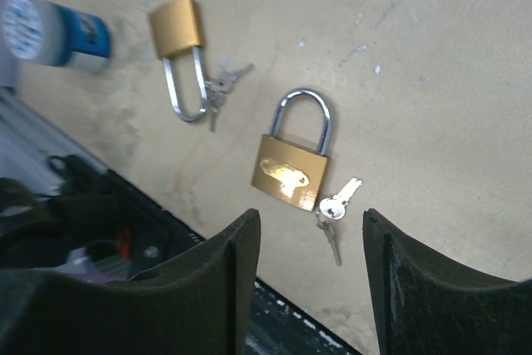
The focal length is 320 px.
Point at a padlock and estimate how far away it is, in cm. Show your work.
Position in the image: (290, 168)
Endpoints: (280, 199), (313, 90)
Size in the image = √((313 - 280)² + (199 - 90)²) = 114 px
Real size ≈ 9.9 cm
Distance from the camera = focal length · real size / size in the image = 320 · 9.9 / 114 = 27.8 cm
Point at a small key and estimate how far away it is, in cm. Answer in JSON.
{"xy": [325, 225], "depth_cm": 29.1}
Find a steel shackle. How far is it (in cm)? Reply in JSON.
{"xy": [303, 92], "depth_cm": 27.3}
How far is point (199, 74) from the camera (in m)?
0.313
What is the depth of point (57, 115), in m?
0.435
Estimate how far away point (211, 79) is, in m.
0.317
